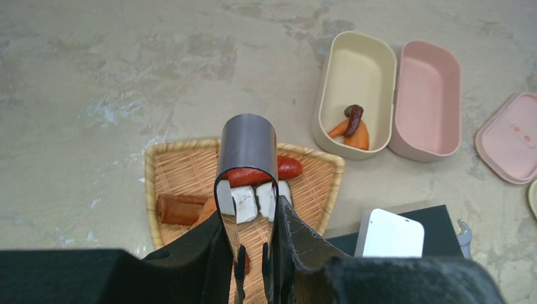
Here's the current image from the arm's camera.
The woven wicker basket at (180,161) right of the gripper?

No

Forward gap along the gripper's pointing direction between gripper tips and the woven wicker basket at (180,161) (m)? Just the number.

0.126

